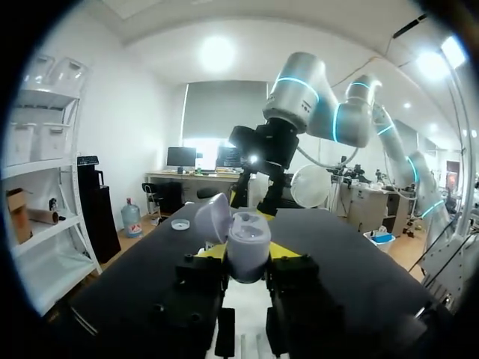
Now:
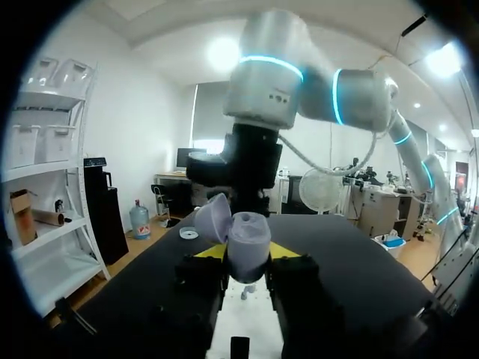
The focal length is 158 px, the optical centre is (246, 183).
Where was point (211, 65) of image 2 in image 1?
[202, 65]
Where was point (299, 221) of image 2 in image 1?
[284, 214]
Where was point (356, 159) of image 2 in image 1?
[344, 157]
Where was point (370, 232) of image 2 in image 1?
[359, 228]
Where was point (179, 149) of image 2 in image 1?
[169, 148]
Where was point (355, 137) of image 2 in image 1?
hidden
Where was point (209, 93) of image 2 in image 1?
[200, 92]
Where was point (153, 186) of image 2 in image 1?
[143, 185]
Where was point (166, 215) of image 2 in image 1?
[157, 213]
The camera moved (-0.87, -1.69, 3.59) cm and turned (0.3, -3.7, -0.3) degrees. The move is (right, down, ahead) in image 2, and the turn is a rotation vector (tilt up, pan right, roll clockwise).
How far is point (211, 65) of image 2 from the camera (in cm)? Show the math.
In image 1: (202, 65)
Lens distortion: too large to triangulate
Estimated depth ≈ 193.8 cm
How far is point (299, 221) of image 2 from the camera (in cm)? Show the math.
In image 1: (284, 214)
Lens distortion: small
Corrected for the turn = (284, 214) rotated by (-0.3, 3.7, 0.3) degrees = (295, 216)
Disparity in y = 216 − 221 = -5 px, too small to triangulate
Estimated depth ≈ 58.4 cm
